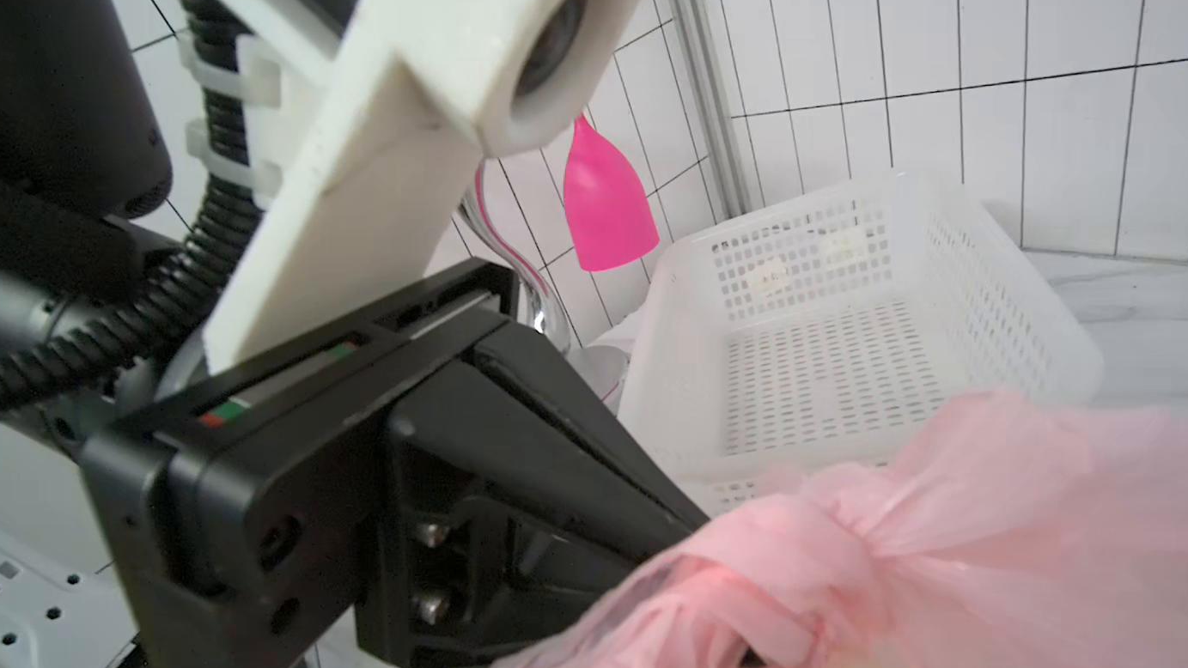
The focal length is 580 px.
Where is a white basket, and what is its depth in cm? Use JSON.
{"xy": [863, 301], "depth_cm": 58.8}
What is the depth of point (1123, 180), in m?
0.493
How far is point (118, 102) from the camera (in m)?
0.113
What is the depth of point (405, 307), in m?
0.125
